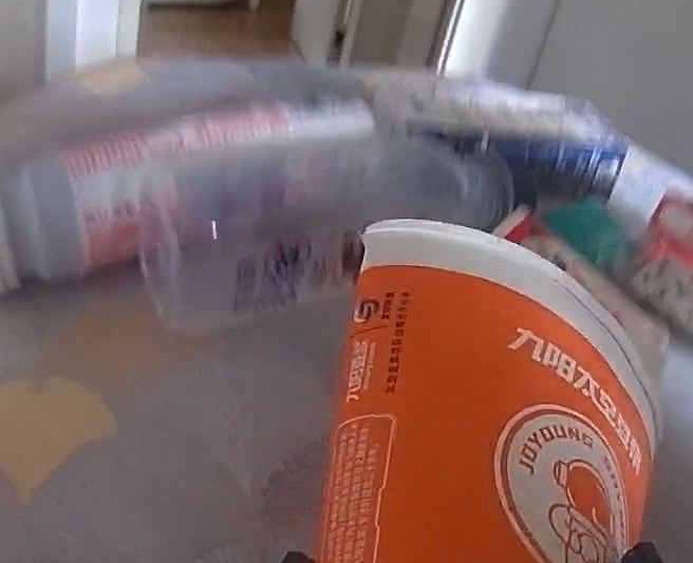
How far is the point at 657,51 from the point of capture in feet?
2.84

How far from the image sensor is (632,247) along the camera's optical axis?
0.900ft

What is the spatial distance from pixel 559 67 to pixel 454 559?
1.22 m

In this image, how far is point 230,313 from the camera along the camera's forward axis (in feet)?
0.72

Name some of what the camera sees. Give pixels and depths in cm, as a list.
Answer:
- orange paper cup (473, 484): 9.4 cm

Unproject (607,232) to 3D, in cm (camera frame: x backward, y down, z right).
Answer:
(-28.2, -2.5, 11.8)

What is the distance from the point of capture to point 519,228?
0.27 m

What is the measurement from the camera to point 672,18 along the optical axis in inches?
32.78

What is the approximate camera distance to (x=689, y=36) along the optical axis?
795mm

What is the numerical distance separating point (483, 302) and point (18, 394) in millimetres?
159

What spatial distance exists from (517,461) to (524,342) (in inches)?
0.87

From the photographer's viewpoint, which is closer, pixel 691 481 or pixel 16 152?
pixel 691 481

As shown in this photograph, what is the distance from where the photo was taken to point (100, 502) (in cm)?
16.8

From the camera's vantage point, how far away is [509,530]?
90mm

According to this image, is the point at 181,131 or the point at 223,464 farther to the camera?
the point at 181,131

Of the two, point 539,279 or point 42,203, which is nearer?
point 539,279

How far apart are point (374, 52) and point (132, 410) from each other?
229.7 cm

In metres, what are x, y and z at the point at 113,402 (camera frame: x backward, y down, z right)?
(-0.197, 0.036, -0.076)
